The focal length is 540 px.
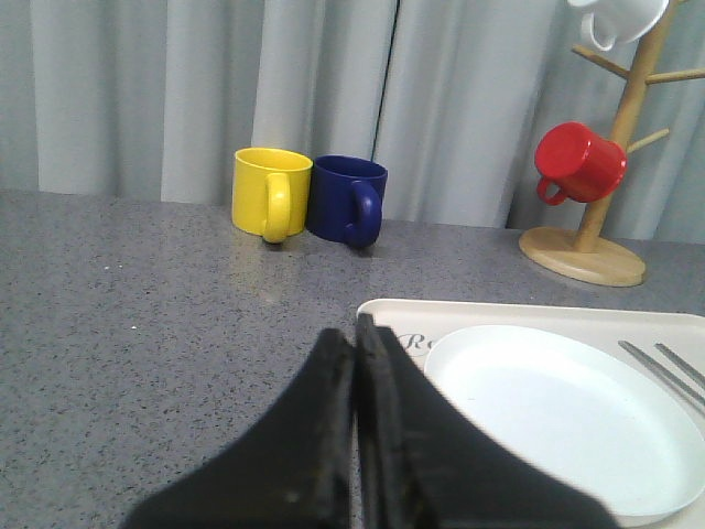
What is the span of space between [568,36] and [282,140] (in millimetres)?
372

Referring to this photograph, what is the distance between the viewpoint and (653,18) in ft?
1.718

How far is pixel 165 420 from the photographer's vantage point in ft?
1.092

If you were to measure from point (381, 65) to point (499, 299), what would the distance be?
30.7 centimetres

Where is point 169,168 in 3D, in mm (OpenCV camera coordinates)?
(-224, -87, 657)

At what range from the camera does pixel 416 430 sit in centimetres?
7.6

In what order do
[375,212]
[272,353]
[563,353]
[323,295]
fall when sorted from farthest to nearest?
[375,212], [323,295], [563,353], [272,353]

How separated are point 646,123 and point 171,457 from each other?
27.75 inches

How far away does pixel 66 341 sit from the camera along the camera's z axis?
1.283 ft

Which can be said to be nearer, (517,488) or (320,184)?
(517,488)

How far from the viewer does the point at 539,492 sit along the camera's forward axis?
0.062 metres

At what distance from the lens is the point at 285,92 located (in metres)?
0.641

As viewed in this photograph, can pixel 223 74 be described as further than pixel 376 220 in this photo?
Yes

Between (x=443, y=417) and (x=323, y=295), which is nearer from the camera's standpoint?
(x=443, y=417)

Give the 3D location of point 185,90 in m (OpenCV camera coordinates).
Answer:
(-0.193, -0.171, 0.623)

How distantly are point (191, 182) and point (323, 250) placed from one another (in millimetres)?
199

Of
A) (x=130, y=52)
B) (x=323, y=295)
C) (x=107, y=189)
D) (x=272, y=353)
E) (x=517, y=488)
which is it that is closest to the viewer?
(x=517, y=488)

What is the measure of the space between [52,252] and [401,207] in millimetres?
411

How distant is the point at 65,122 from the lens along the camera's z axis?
62.3cm

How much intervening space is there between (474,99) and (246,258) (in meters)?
0.346

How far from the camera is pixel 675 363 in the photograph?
1.573ft

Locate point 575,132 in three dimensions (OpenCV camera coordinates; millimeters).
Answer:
(236, -114, 577)

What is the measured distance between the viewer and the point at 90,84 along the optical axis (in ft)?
2.019
